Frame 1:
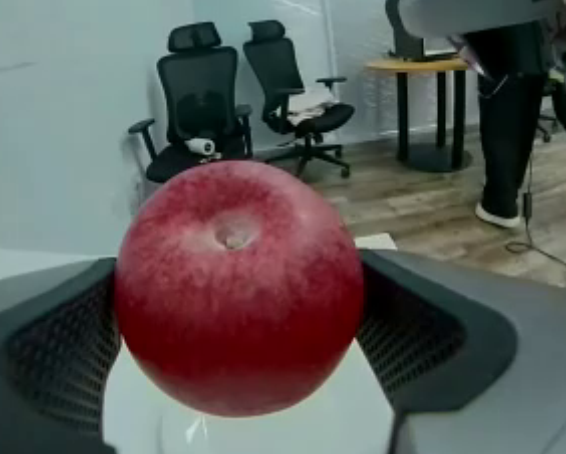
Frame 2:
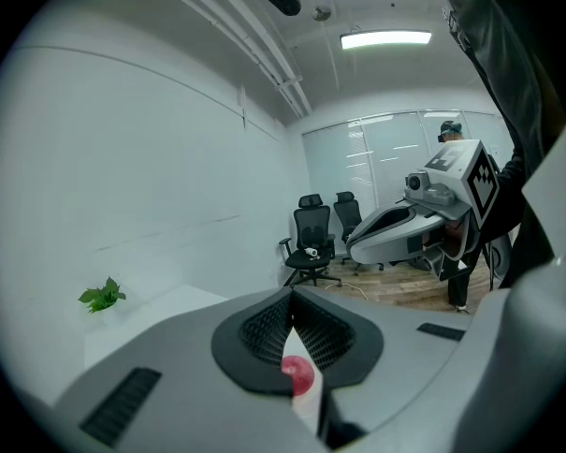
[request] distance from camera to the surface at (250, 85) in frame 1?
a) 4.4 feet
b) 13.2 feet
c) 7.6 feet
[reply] c
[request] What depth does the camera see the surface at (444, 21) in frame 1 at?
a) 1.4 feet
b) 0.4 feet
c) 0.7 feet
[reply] b
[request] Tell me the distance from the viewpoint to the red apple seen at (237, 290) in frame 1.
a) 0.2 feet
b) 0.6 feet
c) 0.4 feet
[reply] a
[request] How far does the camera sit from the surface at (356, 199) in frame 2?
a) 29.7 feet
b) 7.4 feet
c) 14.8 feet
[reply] b
